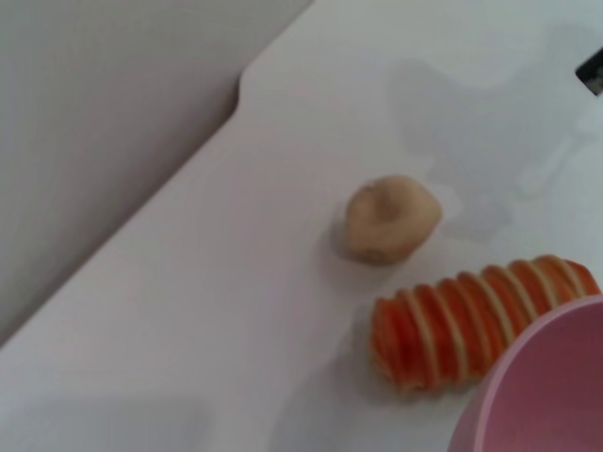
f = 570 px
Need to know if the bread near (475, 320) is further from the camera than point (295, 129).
no

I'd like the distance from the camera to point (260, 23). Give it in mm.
473mm

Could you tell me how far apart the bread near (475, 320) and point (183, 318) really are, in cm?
17.0cm

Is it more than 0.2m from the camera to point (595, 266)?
yes

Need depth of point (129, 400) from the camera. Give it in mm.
321mm

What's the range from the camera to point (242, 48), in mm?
466mm

